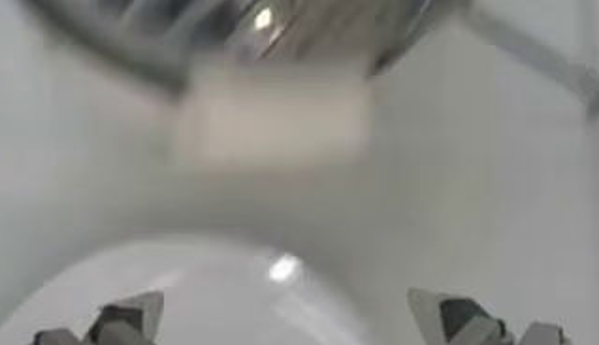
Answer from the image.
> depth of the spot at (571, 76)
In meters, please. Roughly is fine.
Approximately 0.58 meters.
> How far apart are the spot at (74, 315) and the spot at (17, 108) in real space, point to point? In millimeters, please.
The distance is about 156 millimeters.
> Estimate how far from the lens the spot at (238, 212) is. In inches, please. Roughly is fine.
Close to 19 inches.
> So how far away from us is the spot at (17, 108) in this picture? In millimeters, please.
Roughly 442 millimeters.
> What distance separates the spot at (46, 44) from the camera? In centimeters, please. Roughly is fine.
The depth is 45 centimeters.
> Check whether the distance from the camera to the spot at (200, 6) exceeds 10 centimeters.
yes
